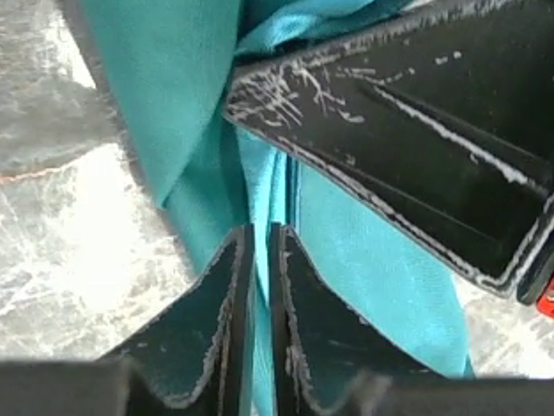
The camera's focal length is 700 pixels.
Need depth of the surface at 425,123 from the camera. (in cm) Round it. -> 15 centimeters
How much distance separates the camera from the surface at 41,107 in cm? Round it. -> 17 centimeters
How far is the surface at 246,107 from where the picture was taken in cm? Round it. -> 17 centimeters
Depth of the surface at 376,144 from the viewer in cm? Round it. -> 15 centimeters
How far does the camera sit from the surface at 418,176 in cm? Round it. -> 15 centimeters
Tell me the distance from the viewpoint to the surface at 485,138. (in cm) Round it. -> 14 centimeters
